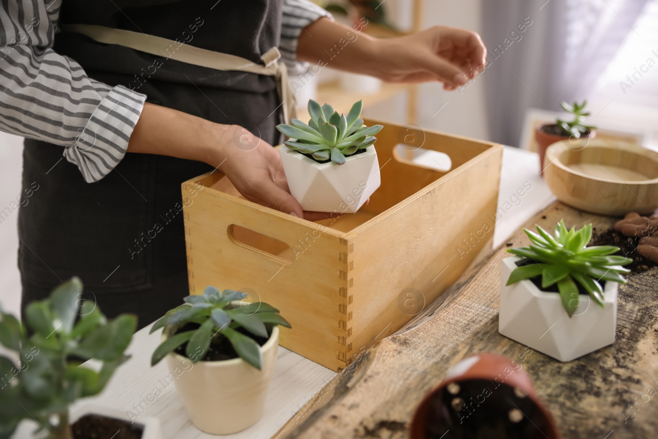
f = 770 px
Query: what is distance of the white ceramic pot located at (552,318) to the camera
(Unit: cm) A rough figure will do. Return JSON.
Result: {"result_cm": 69}
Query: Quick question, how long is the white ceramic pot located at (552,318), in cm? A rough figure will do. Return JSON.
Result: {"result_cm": 11}
